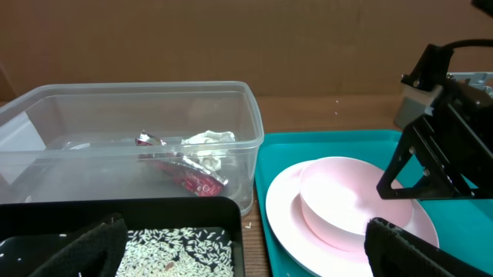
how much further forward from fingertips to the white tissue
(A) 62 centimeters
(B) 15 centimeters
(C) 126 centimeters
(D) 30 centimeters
(B)
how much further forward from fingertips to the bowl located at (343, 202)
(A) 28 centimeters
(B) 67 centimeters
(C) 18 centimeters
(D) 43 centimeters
(C)
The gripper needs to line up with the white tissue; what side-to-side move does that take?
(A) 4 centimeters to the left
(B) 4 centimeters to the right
(A)
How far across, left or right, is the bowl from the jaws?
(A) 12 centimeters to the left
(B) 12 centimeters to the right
(B)
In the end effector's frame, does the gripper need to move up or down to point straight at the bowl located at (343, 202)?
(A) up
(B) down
(B)
